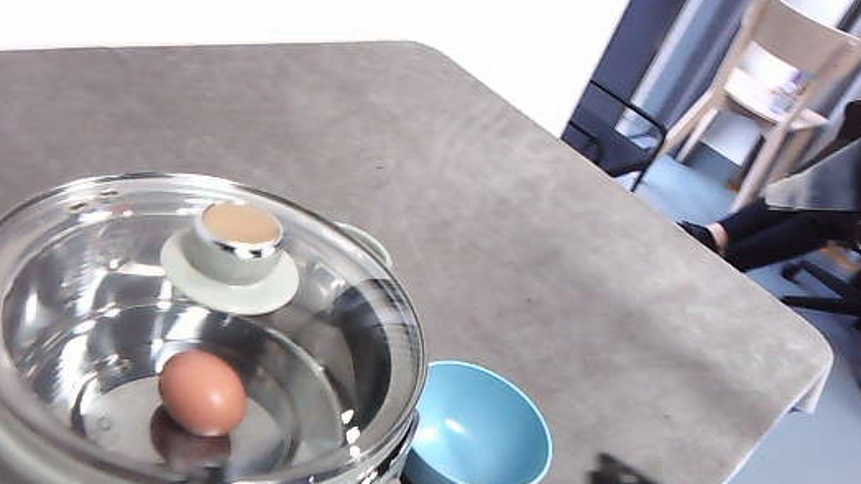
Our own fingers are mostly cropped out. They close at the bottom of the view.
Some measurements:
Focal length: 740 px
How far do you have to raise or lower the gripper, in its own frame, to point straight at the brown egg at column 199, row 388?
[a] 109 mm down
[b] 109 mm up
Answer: a
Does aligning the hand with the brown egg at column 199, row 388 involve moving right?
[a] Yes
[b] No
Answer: b
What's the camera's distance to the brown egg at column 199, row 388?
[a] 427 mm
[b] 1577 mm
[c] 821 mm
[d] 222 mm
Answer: a
